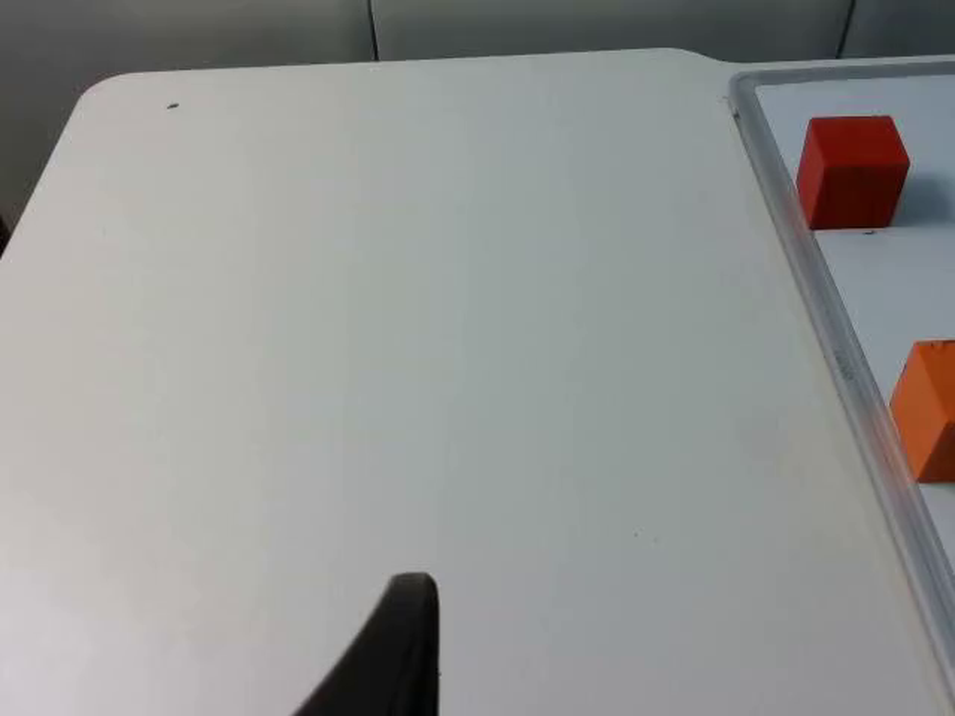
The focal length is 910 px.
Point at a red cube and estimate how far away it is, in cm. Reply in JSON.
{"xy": [851, 170], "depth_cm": 54.5}
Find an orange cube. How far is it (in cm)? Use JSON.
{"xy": [928, 410], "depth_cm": 42.9}
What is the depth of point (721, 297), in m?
0.55
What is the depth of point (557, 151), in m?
0.66
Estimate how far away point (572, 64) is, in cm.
73.0
